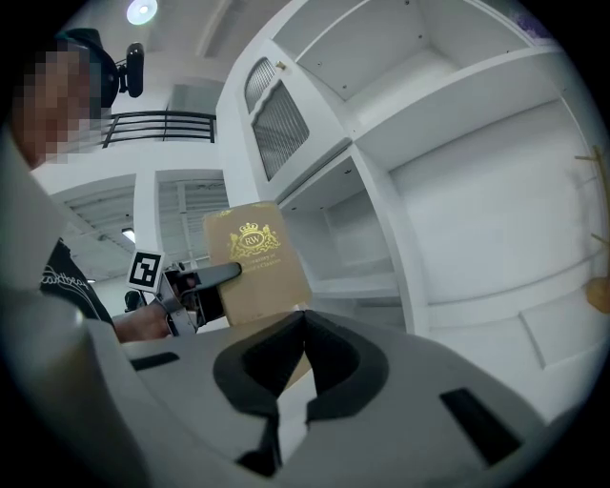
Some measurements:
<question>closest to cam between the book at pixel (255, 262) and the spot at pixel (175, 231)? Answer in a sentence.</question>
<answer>Between the book at pixel (255, 262) and the spot at pixel (175, 231), the one more in the foreground is the book at pixel (255, 262).</answer>
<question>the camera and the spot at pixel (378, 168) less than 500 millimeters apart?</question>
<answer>yes</answer>
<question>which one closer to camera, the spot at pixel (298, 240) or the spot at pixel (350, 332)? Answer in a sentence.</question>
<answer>Measured from the camera, the closer of the spot at pixel (298, 240) and the spot at pixel (350, 332) is the spot at pixel (350, 332).</answer>
